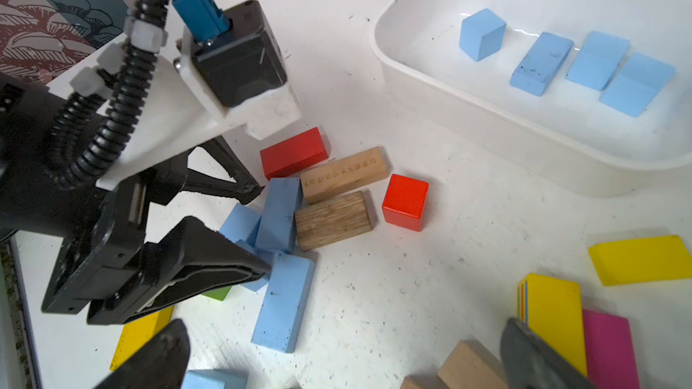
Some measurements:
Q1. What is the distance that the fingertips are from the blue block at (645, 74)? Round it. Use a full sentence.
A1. From the end effector fingertips to the blue block at (645, 74) it is 30 cm.

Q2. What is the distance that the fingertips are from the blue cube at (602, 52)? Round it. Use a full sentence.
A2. From the end effector fingertips to the blue cube at (602, 52) it is 30 cm.

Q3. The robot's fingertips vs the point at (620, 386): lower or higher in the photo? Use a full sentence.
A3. The robot's fingertips are higher in the photo.

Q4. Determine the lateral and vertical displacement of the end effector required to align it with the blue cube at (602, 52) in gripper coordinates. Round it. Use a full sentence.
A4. The in-plane displacement from the gripper axis to the blue cube at (602, 52) amounts to 21 cm right and 4 cm up.

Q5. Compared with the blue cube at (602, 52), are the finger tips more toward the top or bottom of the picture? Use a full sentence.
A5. The finger tips are closer to the bottom edge than the blue cube at (602, 52).

